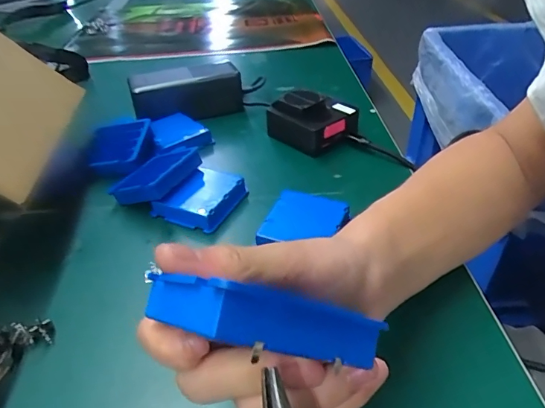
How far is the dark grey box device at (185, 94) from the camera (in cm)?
53.0
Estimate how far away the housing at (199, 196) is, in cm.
38.6
